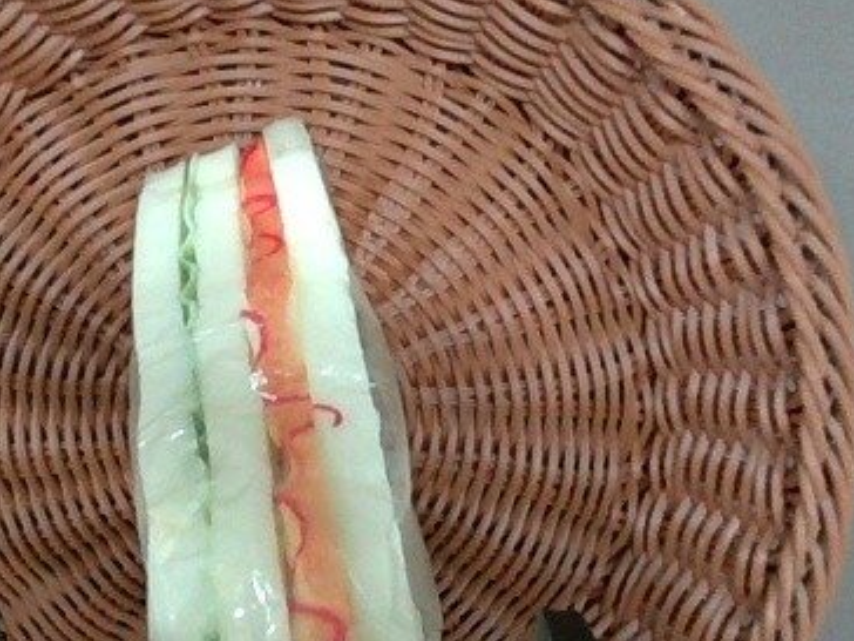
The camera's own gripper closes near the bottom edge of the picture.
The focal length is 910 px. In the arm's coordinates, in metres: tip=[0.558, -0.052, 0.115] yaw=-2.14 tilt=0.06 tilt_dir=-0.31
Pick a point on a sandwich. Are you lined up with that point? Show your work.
Sandwich: pixel (270, 466)
Spot straight below the gripper: (274, 625)
Offset right in the picture ≈ -0.001 m
Offset up in the picture ≈ 0.026 m
Picture right, in the arm's axes = (cos(yaw), sin(yaw)) = (cos(-2.14), sin(-2.14)) = (-0.539, -0.842)
Picture up, in the arm's axes = (-sin(yaw), cos(yaw)) = (0.842, -0.539)
Move = offset right * picture right + offset up * picture up = -0.001 * (-0.539, -0.842) + 0.026 * (0.842, -0.539) = (0.022, -0.013) m
Goal = tip + move = (0.558, -0.052) + (0.022, -0.013) = (0.580, -0.065) m
Distance to move = sqrt(0.022^2 + (-0.013)^2) = 0.026 m
Lined up (within 0.02 m)? 0.026 >= 0.02, so no
